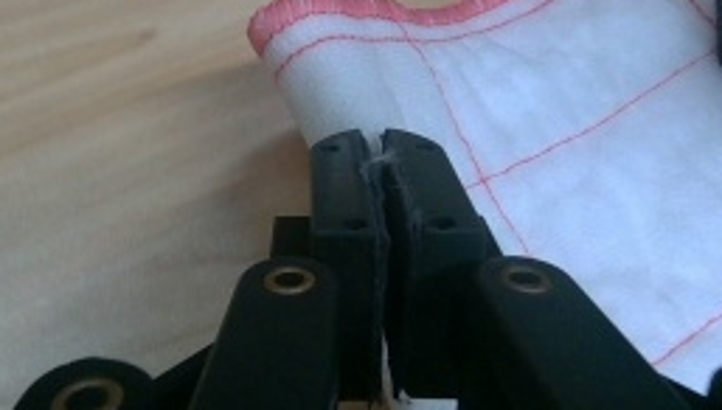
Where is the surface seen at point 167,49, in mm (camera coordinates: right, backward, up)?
(-49, -148, 39)

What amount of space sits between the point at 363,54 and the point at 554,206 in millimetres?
54

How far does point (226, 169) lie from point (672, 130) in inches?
4.32

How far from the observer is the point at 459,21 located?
0.16 metres

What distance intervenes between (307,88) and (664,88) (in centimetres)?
10.2

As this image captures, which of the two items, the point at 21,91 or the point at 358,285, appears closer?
the point at 358,285

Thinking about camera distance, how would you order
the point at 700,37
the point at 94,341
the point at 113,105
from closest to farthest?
the point at 94,341 → the point at 113,105 → the point at 700,37

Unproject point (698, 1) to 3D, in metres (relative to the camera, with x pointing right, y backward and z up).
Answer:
(0.092, -0.170, 0.056)

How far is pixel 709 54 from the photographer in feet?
0.55

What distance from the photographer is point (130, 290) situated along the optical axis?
0.397ft

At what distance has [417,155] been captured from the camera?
0.09 meters

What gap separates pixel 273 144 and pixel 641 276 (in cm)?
8.4

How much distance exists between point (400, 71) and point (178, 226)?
0.06m

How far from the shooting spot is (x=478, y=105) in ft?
0.47

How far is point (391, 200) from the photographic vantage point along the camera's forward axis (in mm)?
89

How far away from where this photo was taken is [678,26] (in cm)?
16.8

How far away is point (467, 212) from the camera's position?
0.268 feet

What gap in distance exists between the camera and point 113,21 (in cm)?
14.8

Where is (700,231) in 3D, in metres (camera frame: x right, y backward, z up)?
(0.075, -0.142, -0.006)

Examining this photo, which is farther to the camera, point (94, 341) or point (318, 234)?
point (94, 341)

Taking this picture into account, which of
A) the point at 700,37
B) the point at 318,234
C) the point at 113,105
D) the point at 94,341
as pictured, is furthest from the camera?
the point at 700,37

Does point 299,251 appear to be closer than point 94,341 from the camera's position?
Yes
